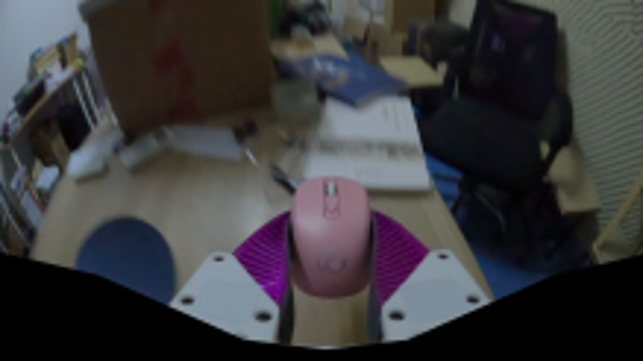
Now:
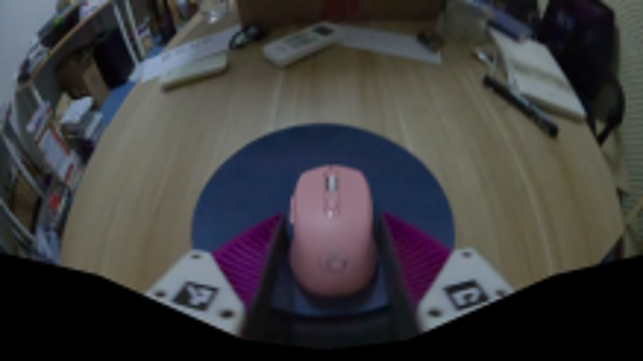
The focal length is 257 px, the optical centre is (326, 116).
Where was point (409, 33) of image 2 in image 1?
[229, 127]
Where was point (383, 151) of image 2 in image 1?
[149, 239]
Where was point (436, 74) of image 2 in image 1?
[226, 171]
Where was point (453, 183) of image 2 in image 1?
[186, 270]
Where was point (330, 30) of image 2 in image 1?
[164, 135]
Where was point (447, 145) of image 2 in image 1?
[196, 240]
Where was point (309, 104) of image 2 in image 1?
[130, 201]
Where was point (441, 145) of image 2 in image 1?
[191, 239]
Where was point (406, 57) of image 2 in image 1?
[212, 155]
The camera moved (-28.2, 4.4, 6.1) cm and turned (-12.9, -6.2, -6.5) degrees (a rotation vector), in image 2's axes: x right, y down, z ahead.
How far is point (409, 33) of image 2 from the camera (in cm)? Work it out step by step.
In image 1: (229, 127)
Lens distortion: too large to triangulate
Depth: about 44.0 cm
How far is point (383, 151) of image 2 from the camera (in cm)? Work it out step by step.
In image 1: (149, 239)
Lens distortion: too large to triangulate
Depth: about 24.9 cm
